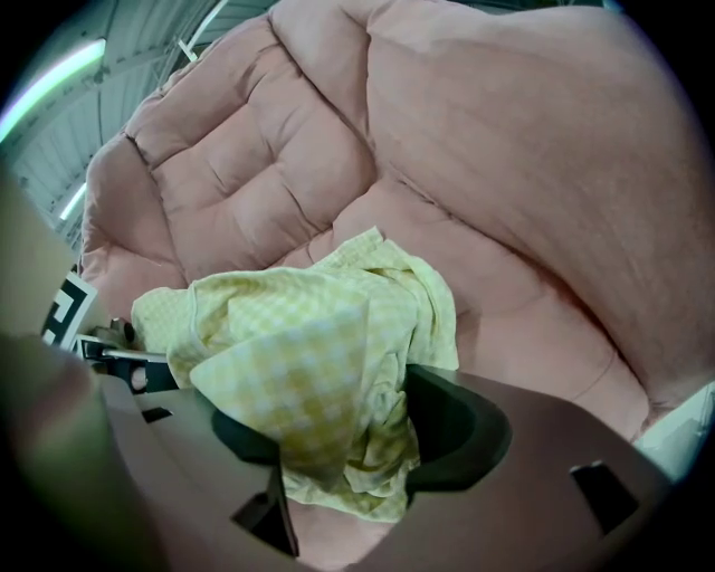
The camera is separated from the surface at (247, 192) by 8.8 inches.
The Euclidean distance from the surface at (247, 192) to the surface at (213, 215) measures 2.9 inches.
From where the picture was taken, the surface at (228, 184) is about 8.6 inches away.
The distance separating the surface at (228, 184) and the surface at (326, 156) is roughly 6.8 inches.
